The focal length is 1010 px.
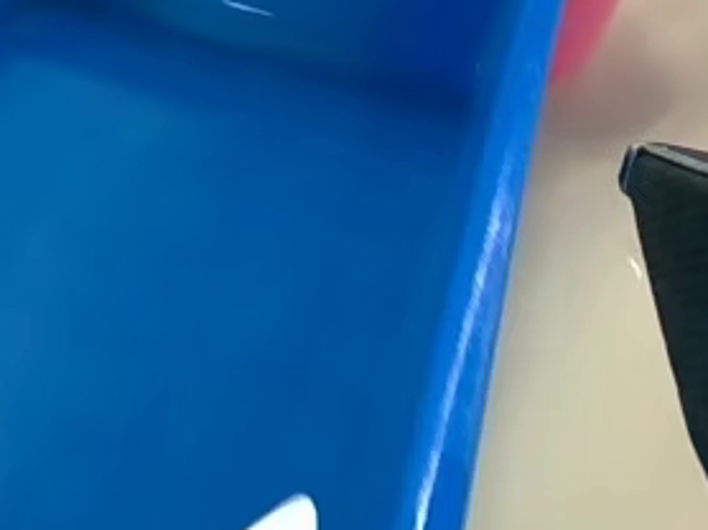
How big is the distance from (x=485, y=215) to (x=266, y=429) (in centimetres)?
7.2

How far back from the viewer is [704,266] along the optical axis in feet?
0.294

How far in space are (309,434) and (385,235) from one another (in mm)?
78

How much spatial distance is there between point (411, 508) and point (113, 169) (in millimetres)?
170

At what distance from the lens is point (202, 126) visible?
1.045 feet

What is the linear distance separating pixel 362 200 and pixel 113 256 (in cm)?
7.8

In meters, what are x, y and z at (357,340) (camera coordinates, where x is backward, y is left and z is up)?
(-0.262, 0.000, -0.019)

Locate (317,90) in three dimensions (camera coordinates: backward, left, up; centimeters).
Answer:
(-33.7, 1.3, 5.9)

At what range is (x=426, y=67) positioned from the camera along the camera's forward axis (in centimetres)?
32.9

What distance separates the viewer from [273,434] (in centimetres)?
23.6

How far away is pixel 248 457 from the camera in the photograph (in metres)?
0.230

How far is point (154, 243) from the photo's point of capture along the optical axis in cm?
27.8

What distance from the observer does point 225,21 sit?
13.30 inches

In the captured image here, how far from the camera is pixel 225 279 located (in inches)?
10.68

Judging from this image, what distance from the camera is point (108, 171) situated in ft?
0.977

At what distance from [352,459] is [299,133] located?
12.3 centimetres

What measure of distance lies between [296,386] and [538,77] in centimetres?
9.6

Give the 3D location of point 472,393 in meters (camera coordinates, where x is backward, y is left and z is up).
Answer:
(-0.186, -0.021, -0.023)
